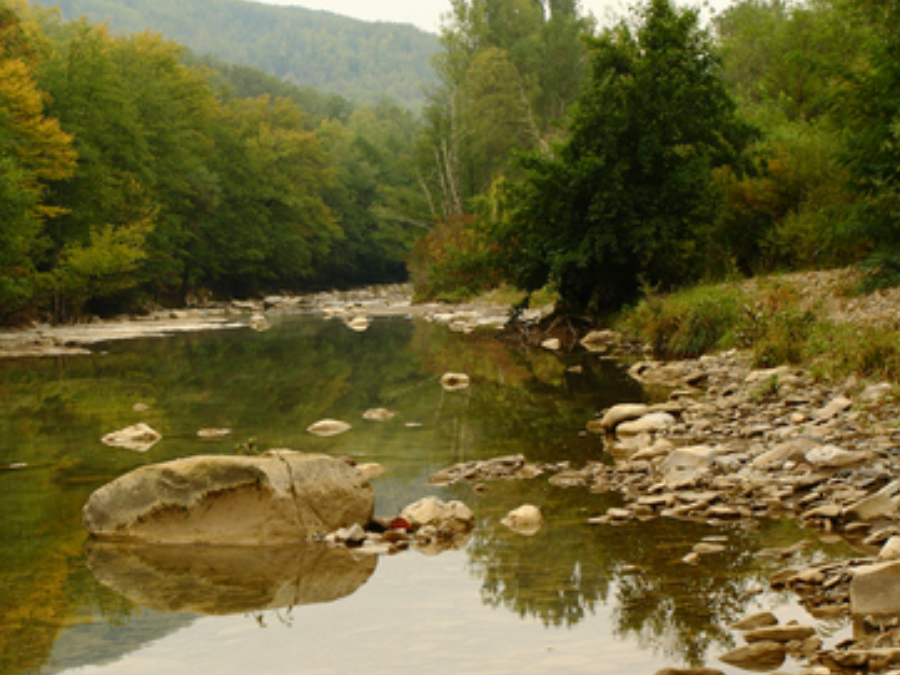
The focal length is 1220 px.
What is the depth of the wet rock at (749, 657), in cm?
626.6
